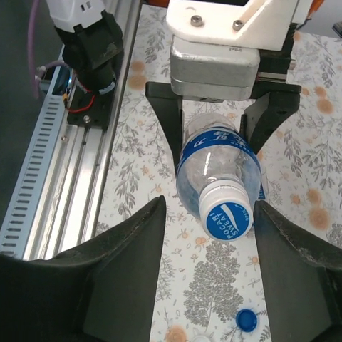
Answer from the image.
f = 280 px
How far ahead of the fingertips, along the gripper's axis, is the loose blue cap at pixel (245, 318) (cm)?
1.7 cm

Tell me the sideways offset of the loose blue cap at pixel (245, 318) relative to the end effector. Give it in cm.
5.1 cm right

